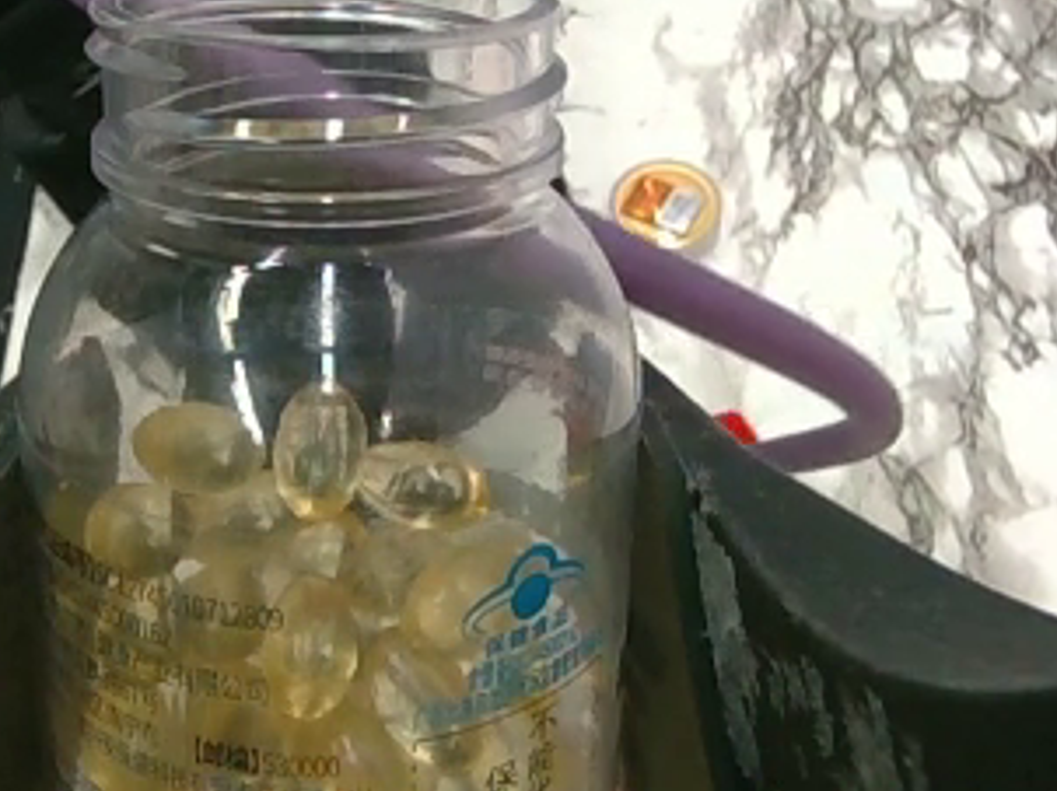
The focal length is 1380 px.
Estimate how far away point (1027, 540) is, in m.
0.41
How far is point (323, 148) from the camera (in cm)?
9.5
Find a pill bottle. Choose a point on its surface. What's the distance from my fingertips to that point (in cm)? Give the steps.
Where the fingertips would meet: pixel (345, 381), depth ≈ 14.9 cm
Pill bottle: pixel (334, 376), depth ≈ 9.5 cm
Forward = object depth − fingertip depth = 9.5 − 14.9 = -5.4 cm
Right of the fingertips ≈ 0.1 cm
Down from the fingertips ≈ -0.7 cm
Straight-line distance = √(forward² + right² + down²) = √((-5.4)² + 0.1² + (-0.7)²) = 5.4 cm
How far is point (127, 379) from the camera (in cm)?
9.8
